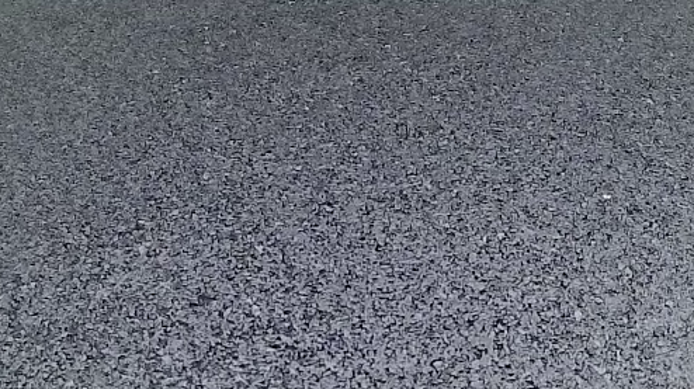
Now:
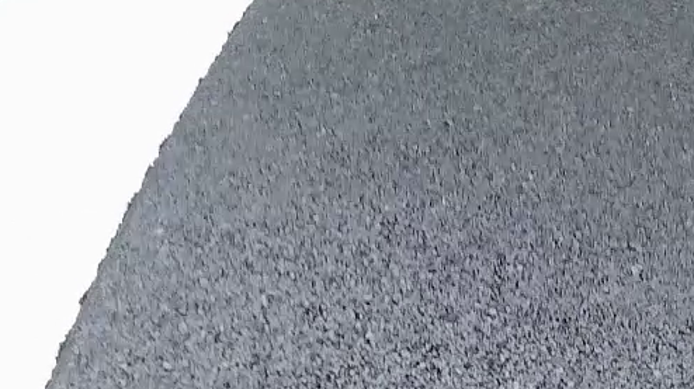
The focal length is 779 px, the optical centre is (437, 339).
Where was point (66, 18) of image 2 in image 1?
out of view
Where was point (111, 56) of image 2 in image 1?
out of view
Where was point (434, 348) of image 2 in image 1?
out of view
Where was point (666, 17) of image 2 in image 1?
out of view
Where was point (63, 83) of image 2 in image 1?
out of view
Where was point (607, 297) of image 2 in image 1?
[113, 289]
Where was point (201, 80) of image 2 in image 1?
out of view
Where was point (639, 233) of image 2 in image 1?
[150, 209]
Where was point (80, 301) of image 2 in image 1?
out of view
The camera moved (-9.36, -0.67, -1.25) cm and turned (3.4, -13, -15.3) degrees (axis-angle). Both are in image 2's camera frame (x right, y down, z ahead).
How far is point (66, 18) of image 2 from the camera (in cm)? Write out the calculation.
Match in image 1: out of view, so can't triangulate
Estimated depth ≈ 34.5 cm
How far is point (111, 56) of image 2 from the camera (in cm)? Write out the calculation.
Match in image 1: out of view, so can't triangulate
Estimated depth ≈ 31.7 cm
